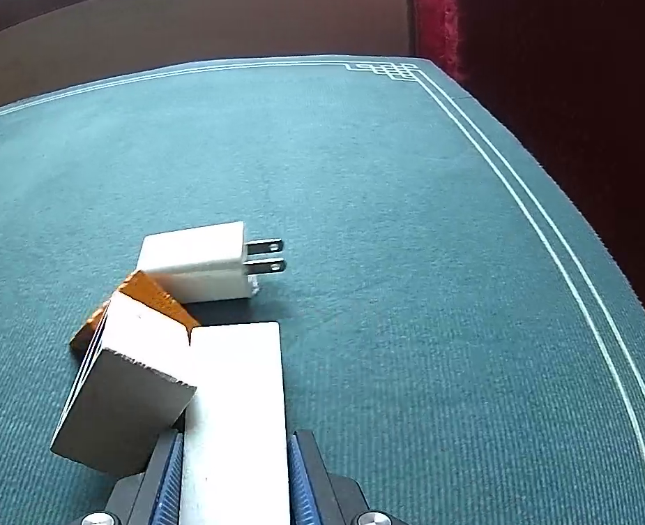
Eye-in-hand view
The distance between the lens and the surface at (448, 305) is 17.6 cm.
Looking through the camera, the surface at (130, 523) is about 6.6 cm away.
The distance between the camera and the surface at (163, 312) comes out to 14.7 cm.
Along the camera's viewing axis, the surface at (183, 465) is 10.0 cm out.
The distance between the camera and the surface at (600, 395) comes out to 14.2 cm.
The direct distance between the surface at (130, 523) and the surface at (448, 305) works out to 14.6 cm.
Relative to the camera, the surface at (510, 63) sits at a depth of 44.3 cm.
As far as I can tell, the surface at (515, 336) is 16.4 cm from the camera.
